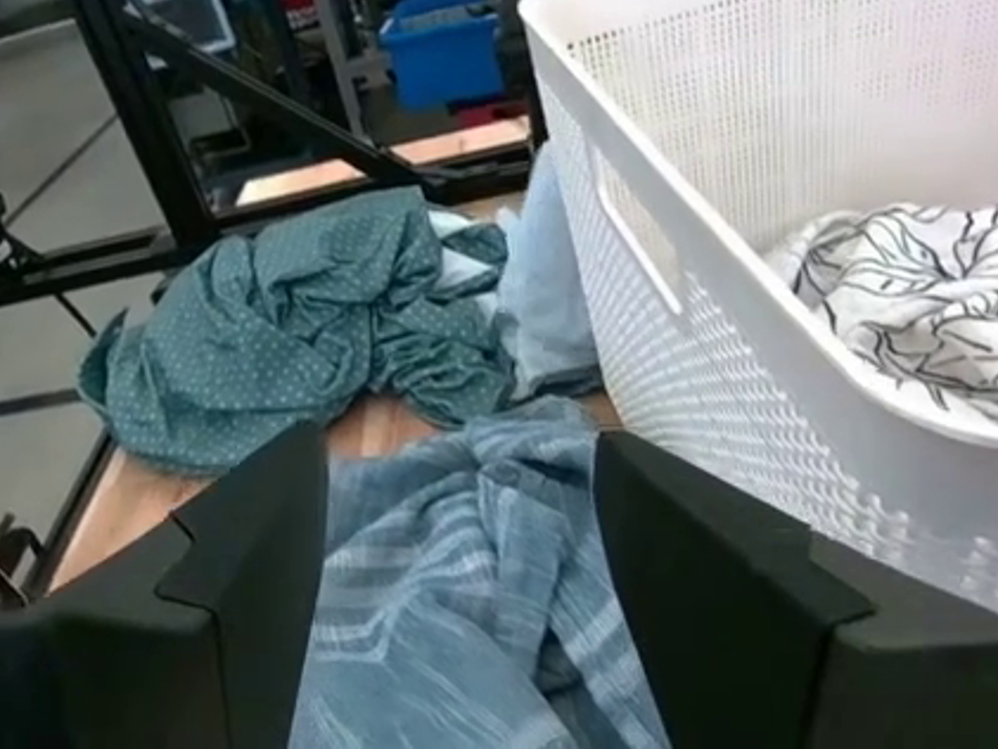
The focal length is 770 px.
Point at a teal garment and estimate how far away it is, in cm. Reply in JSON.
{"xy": [304, 321], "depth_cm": 49.7}
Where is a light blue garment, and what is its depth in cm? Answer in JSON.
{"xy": [541, 302], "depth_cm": 45.2}
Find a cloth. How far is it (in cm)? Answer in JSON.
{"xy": [472, 655], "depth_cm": 24.6}
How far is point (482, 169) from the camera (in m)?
0.72
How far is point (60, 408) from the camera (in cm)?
202.1
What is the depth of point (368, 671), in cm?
25.6
